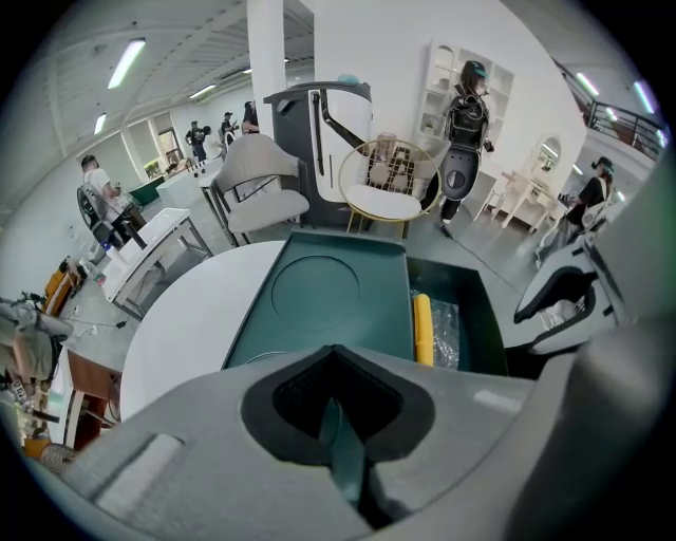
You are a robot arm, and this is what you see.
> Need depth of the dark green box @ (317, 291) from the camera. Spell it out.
Fifteen centimetres.
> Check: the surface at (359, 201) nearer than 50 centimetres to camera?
No.
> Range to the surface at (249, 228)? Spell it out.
Sixty-nine centimetres.
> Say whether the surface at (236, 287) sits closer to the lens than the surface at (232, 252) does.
Yes.
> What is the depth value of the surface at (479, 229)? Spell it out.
One hundred forty-six centimetres.
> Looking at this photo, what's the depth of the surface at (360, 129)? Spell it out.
Eighty-three centimetres.
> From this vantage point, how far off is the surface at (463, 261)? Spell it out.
One hundred eighteen centimetres.
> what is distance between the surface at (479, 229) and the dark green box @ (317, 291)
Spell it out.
Two hundred twenty-four centimetres.
